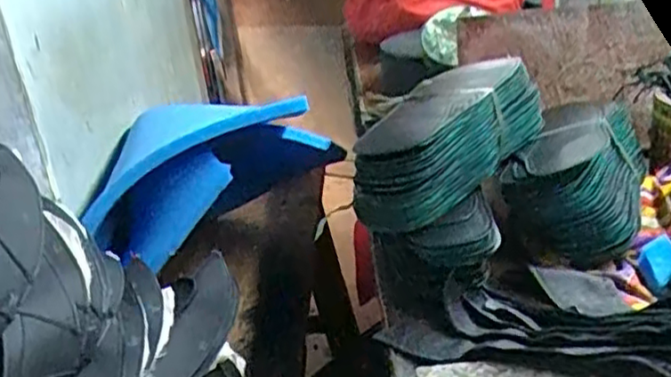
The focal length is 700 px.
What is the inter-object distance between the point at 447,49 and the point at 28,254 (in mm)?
572

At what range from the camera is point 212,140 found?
3.154 feet

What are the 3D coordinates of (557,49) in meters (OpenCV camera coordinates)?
(0.267, -0.168, 0.839)

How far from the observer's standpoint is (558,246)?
1.869ft

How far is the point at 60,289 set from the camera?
2.286ft

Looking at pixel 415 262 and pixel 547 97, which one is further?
pixel 547 97

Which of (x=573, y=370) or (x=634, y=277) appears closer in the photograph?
(x=573, y=370)

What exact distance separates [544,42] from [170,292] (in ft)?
1.79

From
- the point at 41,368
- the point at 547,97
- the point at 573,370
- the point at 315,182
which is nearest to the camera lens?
the point at 573,370

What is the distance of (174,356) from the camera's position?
0.81 metres

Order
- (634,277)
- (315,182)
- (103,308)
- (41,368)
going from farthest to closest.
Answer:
(315,182)
(103,308)
(41,368)
(634,277)

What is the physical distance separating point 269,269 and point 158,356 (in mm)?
396

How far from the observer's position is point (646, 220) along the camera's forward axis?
0.59 m

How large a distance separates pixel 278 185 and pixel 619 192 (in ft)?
2.74

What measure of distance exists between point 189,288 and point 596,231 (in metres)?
0.50

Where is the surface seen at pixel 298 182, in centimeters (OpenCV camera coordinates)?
(-7.2, -1.1, 136.4)

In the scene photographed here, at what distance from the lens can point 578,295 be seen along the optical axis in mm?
539

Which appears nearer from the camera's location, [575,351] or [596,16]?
[575,351]

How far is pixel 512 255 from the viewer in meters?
0.57

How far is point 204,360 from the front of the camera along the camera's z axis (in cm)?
82.1

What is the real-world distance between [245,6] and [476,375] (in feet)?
8.49

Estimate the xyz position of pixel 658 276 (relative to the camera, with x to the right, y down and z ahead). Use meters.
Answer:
(0.250, 0.068, 0.537)

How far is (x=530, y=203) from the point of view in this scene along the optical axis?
0.59 metres
